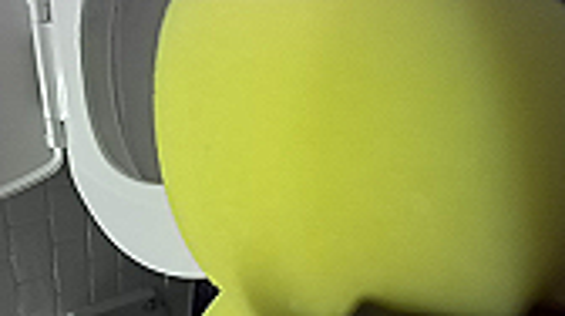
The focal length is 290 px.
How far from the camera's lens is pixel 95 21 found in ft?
1.197

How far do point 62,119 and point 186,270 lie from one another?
0.321 meters

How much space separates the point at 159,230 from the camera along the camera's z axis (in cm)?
26.6

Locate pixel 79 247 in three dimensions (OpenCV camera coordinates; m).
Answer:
(-0.537, 0.238, 0.803)

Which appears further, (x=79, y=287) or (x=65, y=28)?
(x=79, y=287)

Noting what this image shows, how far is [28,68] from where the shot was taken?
15.58 inches

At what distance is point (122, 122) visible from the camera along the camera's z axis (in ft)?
1.360

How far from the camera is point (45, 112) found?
40.8 centimetres

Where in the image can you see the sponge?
[361,152]

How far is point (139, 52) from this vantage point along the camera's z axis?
41.9 centimetres

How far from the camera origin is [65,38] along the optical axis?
0.372 metres

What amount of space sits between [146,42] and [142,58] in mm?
24

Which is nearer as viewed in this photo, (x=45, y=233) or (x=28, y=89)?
(x=28, y=89)

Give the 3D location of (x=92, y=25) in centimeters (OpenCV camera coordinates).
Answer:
(-22.6, -16.9, 36.3)

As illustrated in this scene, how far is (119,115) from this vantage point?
0.414 metres

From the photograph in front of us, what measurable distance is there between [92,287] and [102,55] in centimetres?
77.1

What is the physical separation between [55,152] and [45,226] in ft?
1.402
